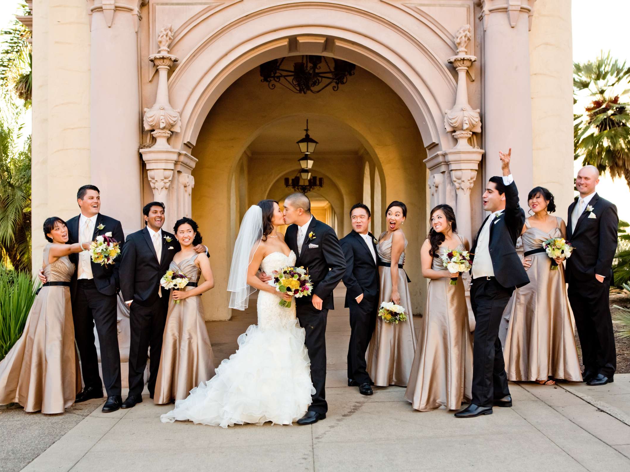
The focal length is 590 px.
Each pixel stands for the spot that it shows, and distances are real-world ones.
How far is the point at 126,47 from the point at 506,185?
5.32 m

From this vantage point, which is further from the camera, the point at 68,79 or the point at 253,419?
the point at 68,79

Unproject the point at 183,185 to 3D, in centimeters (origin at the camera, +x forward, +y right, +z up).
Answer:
(823, -183, 70)

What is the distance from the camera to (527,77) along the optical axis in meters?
7.92

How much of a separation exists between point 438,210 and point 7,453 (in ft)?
14.2

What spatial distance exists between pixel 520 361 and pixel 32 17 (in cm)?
897

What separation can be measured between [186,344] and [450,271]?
2.71 metres

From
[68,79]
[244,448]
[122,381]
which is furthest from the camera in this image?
[68,79]

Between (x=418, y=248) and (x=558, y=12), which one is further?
(x=418, y=248)

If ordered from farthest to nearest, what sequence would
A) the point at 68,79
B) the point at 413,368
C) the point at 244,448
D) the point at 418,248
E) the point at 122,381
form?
the point at 418,248
the point at 68,79
the point at 122,381
the point at 413,368
the point at 244,448

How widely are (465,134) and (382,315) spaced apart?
296 cm

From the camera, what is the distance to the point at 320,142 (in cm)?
1878

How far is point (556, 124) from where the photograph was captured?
8.29m

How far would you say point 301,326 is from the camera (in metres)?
5.53

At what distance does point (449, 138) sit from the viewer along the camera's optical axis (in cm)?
811

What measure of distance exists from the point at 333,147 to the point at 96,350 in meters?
14.0

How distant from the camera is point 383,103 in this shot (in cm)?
1254

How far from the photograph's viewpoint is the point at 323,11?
8132 millimetres

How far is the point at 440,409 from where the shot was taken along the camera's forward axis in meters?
5.69

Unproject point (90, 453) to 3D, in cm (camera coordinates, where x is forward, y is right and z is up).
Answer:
(470, -179, -173)

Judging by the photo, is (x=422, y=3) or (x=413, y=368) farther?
(x=422, y=3)

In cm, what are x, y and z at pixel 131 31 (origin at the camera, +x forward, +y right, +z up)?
(780, -243, 271)

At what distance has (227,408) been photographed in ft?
17.0
